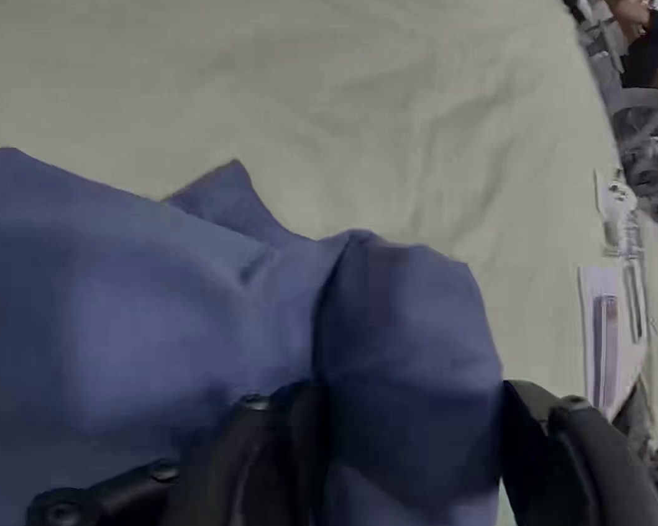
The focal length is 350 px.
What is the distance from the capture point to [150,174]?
0.450ft

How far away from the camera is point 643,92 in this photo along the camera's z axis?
0.80 meters

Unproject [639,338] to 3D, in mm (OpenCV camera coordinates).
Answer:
(611, 174, 514)

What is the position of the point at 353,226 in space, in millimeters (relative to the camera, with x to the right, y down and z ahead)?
(13, -19, 189)

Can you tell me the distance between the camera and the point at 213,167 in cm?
15.2

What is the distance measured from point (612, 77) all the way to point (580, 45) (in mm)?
475

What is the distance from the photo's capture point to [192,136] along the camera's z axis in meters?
0.15

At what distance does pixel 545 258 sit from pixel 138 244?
1.103ft

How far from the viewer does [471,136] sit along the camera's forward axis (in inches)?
10.23

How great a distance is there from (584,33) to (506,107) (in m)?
1.24

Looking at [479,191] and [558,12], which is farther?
[558,12]

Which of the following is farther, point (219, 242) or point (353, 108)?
point (353, 108)

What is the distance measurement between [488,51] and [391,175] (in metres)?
0.24

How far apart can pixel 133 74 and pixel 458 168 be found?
22.1cm

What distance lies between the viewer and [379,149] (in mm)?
206

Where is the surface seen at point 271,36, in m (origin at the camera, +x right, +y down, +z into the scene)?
(-0.038, -0.125, 0.172)

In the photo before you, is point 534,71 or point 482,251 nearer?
point 482,251

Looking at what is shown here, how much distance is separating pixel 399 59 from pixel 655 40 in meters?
1.48

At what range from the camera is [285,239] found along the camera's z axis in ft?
0.52

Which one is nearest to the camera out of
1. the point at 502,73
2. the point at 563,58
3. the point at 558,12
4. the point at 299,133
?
the point at 299,133

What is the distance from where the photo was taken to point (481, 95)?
280mm

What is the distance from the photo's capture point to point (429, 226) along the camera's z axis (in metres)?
0.22

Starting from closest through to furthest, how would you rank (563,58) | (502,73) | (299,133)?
(299,133) < (502,73) < (563,58)
